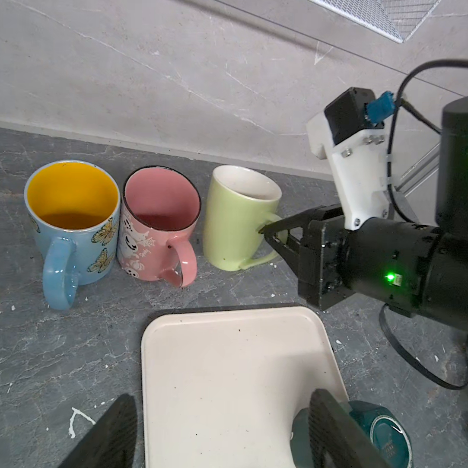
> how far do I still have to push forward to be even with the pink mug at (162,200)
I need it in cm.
29.3
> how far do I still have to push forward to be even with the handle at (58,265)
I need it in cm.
16.5
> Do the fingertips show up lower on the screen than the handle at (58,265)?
yes
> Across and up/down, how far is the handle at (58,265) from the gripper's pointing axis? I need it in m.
left by 0.149 and down by 0.043
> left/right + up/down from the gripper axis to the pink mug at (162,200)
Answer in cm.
left by 7.8 and down by 2.9
